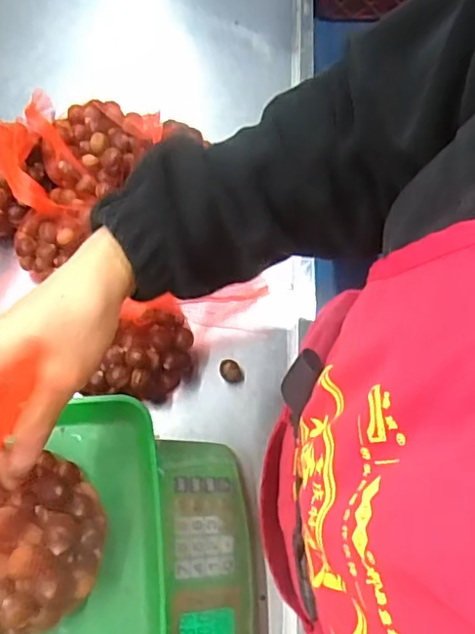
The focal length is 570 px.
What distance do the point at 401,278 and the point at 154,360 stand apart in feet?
1.169

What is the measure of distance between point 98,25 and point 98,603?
723mm

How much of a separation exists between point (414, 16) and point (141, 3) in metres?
0.614

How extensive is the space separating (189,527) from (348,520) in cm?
27.5

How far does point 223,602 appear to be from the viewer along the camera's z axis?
0.495m

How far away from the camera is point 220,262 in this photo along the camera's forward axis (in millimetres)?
375

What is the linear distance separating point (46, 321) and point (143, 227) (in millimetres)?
75

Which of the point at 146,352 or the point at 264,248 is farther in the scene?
the point at 146,352

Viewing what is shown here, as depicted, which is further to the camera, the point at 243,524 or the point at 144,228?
the point at 243,524

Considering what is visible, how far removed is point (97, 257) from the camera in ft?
1.081

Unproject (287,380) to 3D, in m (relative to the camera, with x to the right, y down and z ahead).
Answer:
(0.037, 0.047, 0.420)

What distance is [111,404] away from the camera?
48.8 centimetres

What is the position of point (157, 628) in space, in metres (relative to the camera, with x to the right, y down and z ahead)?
(-0.061, 0.240, 0.445)

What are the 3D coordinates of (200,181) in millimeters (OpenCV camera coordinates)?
(-22, -81, 344)

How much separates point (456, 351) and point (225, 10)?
718mm

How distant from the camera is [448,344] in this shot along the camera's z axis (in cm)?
21.8

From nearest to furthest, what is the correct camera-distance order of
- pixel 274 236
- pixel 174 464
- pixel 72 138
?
pixel 274 236 < pixel 174 464 < pixel 72 138

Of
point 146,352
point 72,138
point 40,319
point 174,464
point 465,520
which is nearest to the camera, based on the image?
point 465,520

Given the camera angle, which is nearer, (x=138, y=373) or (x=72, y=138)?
(x=138, y=373)

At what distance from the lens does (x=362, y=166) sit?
1.162 ft

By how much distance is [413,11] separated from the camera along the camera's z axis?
314 millimetres

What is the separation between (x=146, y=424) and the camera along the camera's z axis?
1.616 ft

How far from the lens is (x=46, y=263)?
0.602 metres
